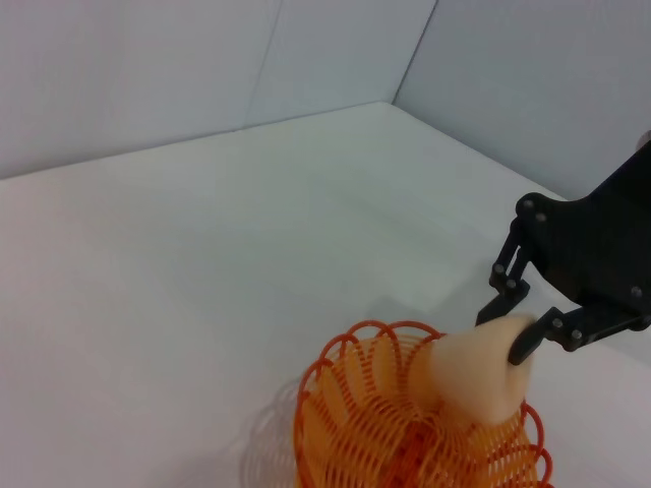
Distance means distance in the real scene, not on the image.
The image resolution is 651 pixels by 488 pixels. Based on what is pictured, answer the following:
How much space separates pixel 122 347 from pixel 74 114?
0.21 metres

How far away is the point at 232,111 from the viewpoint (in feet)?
2.11

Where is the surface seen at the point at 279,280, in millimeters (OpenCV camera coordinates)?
(-30, 26, 471)

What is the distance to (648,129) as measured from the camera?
2.737ft

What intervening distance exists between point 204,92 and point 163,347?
300mm

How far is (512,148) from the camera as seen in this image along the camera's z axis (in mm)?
929

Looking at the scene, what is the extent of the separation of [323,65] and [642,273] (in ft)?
1.74

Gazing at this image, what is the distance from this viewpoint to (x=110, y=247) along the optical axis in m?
0.43

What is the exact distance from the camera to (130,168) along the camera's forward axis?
0.52 m

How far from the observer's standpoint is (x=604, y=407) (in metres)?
0.49

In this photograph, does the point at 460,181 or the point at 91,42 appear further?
the point at 460,181

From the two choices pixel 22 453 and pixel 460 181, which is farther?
pixel 460 181

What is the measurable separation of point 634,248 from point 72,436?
11.13 inches

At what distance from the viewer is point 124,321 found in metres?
0.38

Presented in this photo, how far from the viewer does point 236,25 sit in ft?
1.87

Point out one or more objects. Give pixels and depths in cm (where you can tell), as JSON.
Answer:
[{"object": "basket", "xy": [387, 438], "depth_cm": 35.0}, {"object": "pastry", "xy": [477, 375]}]

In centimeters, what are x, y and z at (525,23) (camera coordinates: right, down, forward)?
(28.7, -31.0, 86.9)

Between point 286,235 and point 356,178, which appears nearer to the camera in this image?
point 286,235
